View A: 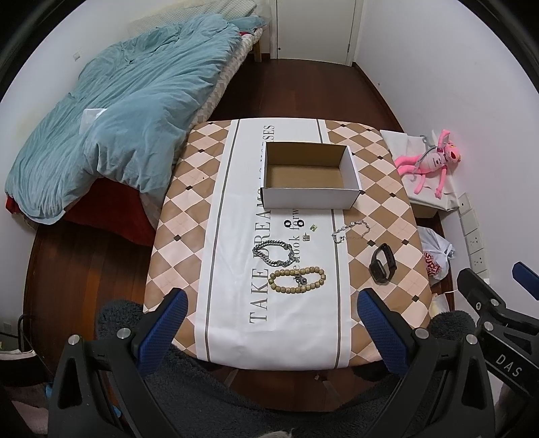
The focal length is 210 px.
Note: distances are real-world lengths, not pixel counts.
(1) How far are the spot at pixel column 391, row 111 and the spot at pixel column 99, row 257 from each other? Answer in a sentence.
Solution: The distance separating the spot at pixel column 391, row 111 and the spot at pixel column 99, row 257 is roughly 83.6 in.
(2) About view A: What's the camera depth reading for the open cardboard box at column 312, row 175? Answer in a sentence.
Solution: Seen from the camera, the open cardboard box at column 312, row 175 lies at a depth of 17.1 in.
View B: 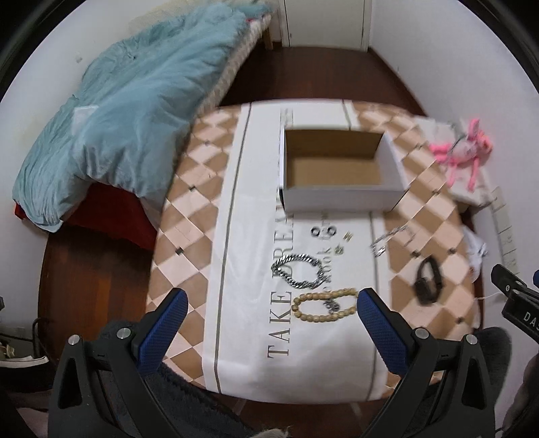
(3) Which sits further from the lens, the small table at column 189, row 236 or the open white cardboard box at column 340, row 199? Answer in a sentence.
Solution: Between the small table at column 189, row 236 and the open white cardboard box at column 340, row 199, the one that lies farther from the camera is the small table.
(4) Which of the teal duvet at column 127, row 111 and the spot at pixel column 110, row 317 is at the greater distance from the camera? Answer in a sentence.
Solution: Of the teal duvet at column 127, row 111 and the spot at pixel column 110, row 317, the one farther from the camera is the spot at pixel column 110, row 317.
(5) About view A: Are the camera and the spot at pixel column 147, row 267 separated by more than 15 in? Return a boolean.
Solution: True
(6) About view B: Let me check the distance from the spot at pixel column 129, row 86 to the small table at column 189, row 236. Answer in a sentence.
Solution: The Euclidean distance from the spot at pixel column 129, row 86 to the small table at column 189, row 236 measures 15.3 in.
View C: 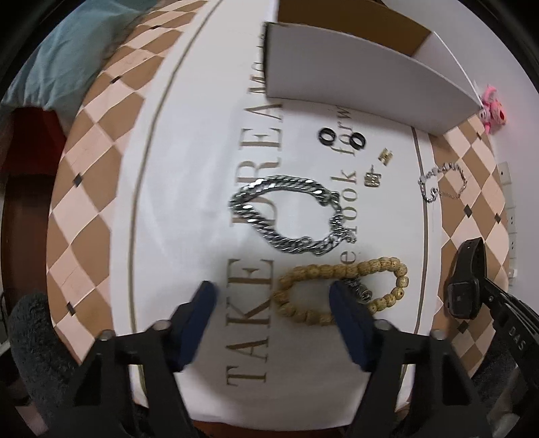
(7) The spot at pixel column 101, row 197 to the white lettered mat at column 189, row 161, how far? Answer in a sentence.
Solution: The actual distance between the spot at pixel column 101, row 197 and the white lettered mat at column 189, row 161 is close to 3.0 in.
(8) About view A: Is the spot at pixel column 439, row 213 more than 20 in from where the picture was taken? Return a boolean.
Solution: True
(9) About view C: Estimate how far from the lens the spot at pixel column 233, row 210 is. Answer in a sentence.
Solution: Seen from the camera, the spot at pixel column 233, row 210 lies at a depth of 4.8 in.
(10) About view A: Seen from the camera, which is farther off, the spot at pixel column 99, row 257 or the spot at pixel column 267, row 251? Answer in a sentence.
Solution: Of the spot at pixel column 99, row 257 and the spot at pixel column 267, row 251, the one farther from the camera is the spot at pixel column 99, row 257.
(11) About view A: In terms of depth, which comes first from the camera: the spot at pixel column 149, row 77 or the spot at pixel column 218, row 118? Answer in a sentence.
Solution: Weighing the spot at pixel column 149, row 77 against the spot at pixel column 218, row 118 for camera distance, the nearer is the spot at pixel column 149, row 77.
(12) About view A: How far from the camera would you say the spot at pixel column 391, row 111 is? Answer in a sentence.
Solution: The spot at pixel column 391, row 111 lies at roughly 46.4 in from the camera.
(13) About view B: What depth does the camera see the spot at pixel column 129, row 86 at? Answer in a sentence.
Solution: The spot at pixel column 129, row 86 lies at roughly 12.0 in from the camera.
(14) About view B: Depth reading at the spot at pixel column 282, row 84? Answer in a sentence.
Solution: The spot at pixel column 282, row 84 sits 47.1 in from the camera.
